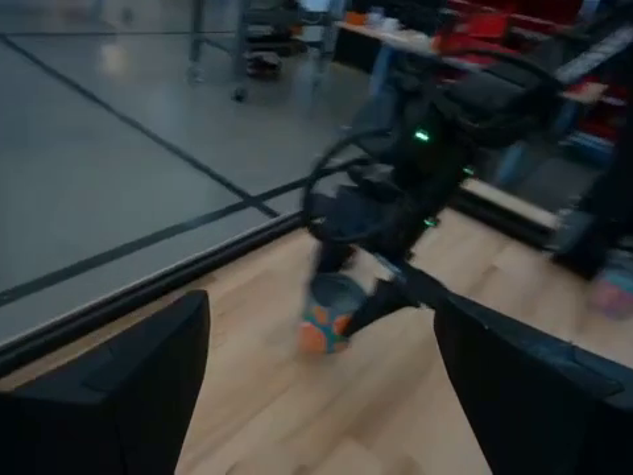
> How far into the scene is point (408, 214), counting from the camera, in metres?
0.390m
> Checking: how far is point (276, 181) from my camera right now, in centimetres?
270.4cm
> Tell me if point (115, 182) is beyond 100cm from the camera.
yes
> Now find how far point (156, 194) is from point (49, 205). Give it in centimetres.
51.8cm
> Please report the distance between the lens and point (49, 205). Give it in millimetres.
2001mm
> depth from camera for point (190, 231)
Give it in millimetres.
2071mm
